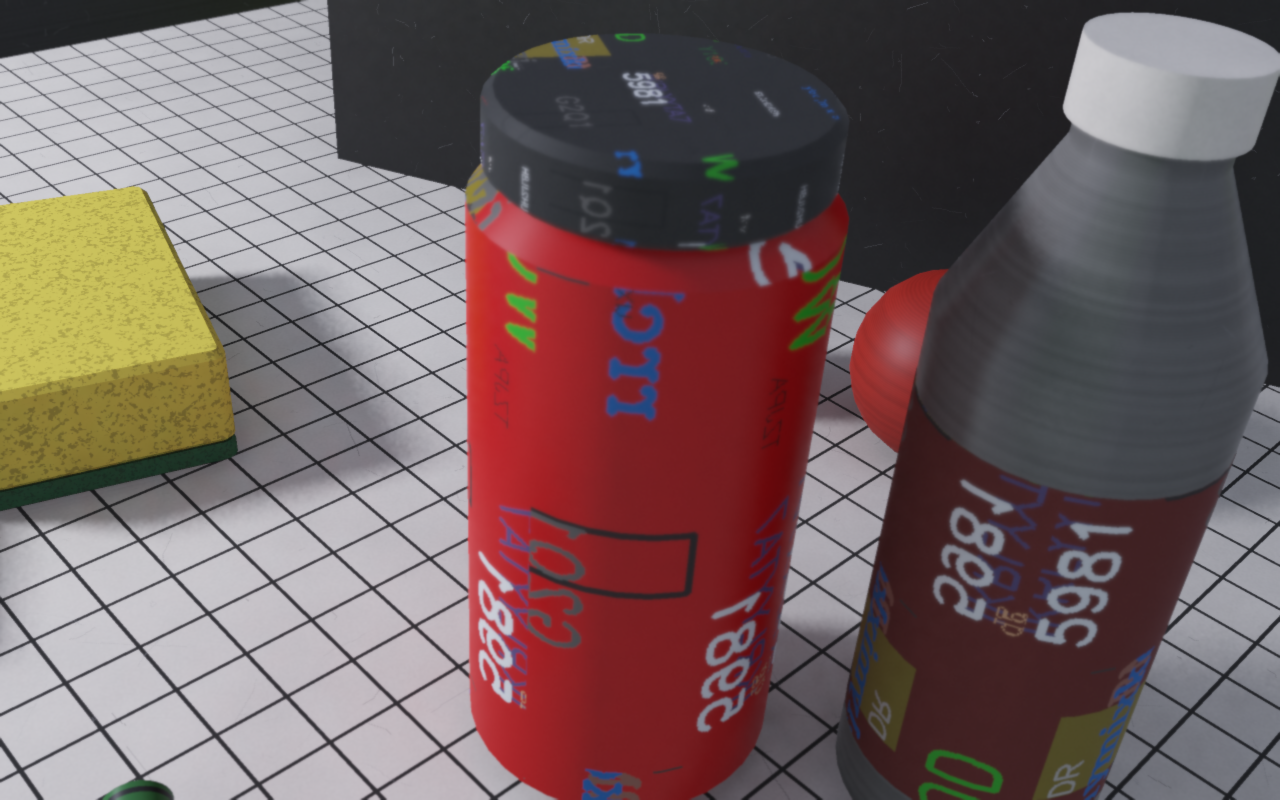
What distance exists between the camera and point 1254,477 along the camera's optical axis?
40.2 centimetres

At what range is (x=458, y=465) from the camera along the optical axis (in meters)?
0.380

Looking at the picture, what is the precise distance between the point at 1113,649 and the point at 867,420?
0.497 ft

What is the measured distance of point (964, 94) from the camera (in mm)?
437

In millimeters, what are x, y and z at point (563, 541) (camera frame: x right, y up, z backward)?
(-14, -26, -238)

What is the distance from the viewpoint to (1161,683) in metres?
0.326

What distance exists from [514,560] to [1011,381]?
0.097m

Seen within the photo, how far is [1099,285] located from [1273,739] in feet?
0.536

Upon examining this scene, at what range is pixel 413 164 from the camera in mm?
536

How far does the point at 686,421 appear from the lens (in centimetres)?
22.1

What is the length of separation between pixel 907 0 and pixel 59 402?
285 mm

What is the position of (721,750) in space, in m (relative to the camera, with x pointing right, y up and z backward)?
(0.017, -0.074, -0.277)

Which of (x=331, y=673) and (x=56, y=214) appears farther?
(x=56, y=214)

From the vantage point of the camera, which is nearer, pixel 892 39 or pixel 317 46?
pixel 892 39

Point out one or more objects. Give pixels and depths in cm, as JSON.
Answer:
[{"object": "jar", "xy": [641, 400], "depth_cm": 21.8}]

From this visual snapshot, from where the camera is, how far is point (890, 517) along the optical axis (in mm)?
259

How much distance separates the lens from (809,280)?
0.217 metres

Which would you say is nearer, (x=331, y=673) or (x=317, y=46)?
(x=331, y=673)
